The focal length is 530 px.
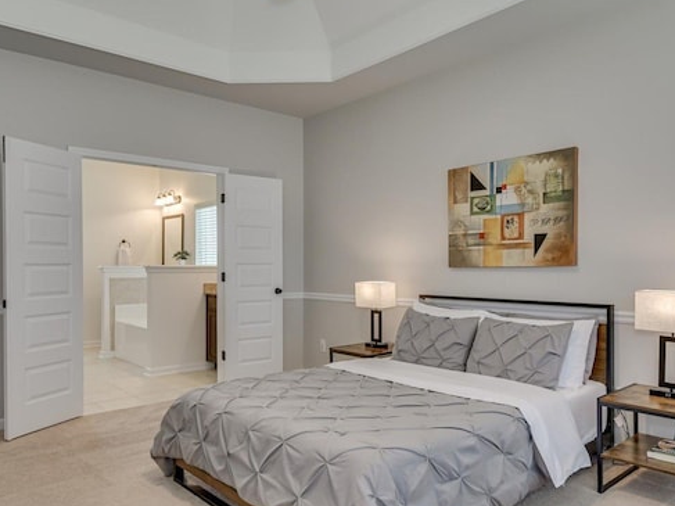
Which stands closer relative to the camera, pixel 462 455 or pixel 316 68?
pixel 462 455

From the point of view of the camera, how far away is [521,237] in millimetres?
3792

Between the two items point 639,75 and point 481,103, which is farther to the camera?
point 481,103

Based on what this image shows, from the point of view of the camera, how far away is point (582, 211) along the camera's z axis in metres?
3.47

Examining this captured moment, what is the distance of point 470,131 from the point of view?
422 cm

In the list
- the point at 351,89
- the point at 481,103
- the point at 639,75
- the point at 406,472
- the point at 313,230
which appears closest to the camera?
the point at 406,472

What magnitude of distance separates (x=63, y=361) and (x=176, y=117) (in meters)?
2.35

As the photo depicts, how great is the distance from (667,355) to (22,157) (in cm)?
456

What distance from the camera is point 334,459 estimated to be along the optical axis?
2.03 m

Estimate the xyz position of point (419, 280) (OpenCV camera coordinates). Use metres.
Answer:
(0.73, 0.25, 4.66)

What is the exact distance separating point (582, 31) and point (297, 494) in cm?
334

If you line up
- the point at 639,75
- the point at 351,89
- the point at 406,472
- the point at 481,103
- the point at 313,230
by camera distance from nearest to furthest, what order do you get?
the point at 406,472 → the point at 639,75 → the point at 481,103 → the point at 351,89 → the point at 313,230

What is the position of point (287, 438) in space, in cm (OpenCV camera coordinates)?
(-21, 79, 227)

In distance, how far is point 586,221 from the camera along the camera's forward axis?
3.45 meters

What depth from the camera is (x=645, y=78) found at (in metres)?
3.18

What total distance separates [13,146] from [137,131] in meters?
1.09

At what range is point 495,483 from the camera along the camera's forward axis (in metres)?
2.29

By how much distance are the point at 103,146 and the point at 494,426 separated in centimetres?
392

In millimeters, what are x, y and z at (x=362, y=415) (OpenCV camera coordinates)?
(120, 768, 2502)

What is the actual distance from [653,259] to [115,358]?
6515 mm

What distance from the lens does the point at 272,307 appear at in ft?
18.1

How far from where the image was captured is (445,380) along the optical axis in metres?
3.15

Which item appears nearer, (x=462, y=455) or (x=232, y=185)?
(x=462, y=455)
